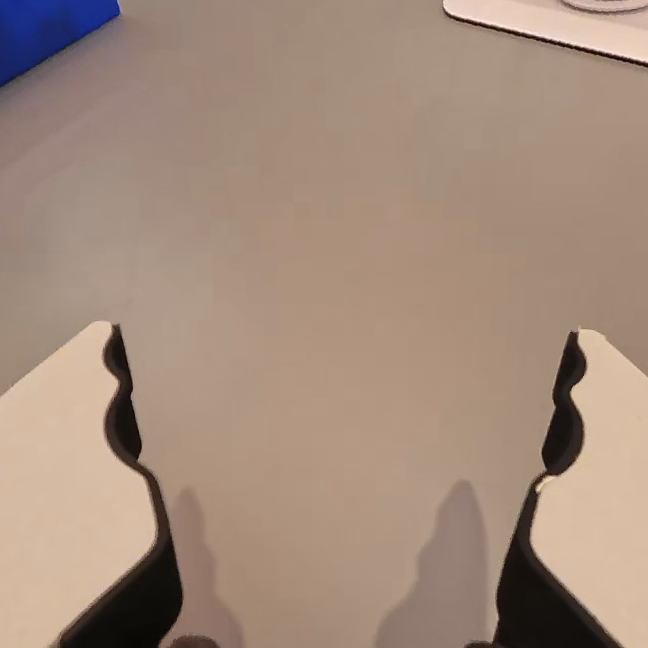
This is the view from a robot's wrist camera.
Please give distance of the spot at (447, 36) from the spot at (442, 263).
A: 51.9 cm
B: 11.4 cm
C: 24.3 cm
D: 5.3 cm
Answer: C: 24.3 cm
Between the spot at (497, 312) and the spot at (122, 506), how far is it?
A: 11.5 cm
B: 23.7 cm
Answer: B: 23.7 cm
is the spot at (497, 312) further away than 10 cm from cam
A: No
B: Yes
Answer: B: Yes
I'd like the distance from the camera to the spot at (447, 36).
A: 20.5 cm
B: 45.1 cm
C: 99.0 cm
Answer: B: 45.1 cm
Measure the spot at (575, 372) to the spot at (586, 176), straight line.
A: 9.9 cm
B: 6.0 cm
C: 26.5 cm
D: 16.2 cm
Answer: C: 26.5 cm
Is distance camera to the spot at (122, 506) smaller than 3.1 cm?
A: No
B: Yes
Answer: A: No
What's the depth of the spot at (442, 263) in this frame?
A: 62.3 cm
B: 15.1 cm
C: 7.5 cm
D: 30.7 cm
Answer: D: 30.7 cm
